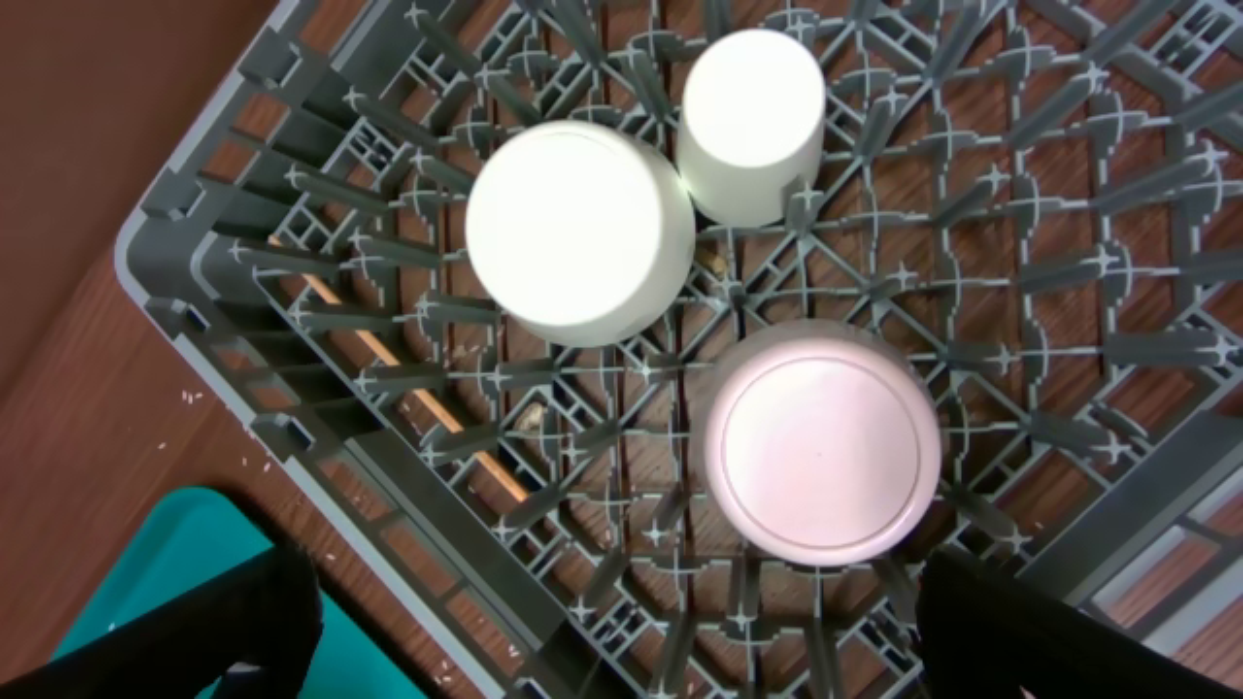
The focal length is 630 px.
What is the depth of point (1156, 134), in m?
0.320
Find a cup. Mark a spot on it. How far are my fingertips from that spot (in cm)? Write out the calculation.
Where the fingertips would meet: pixel (614, 577), depth ~ 9.5 cm
Cup: pixel (754, 119), depth ~ 25.6 cm
Forward = object depth - fingertip depth = 25.6 - 9.5 = 16.1 cm
Right of the fingertips ~ 5.7 cm
Down from the fingertips ~ -12.7 cm
Total distance = sqrt(forward**2 + right**2 + down**2) = sqrt(16.1**2 + 5.7**2 + (-12.7)**2) = 21.3 cm
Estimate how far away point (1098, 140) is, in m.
0.316
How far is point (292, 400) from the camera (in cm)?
35.9
